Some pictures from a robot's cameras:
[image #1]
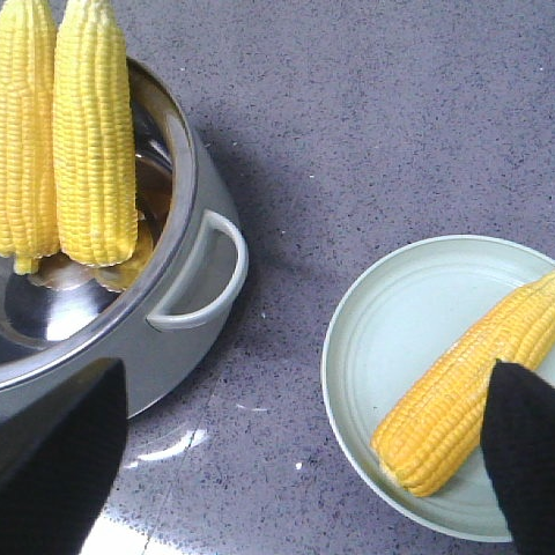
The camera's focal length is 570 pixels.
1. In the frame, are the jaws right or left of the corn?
Left.
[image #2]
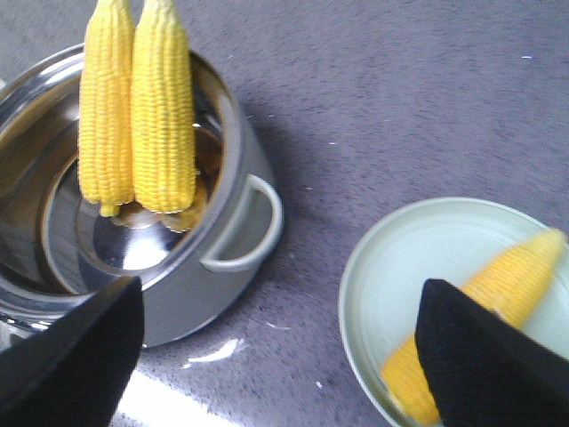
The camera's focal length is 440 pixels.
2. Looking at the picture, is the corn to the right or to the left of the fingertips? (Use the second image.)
Left.
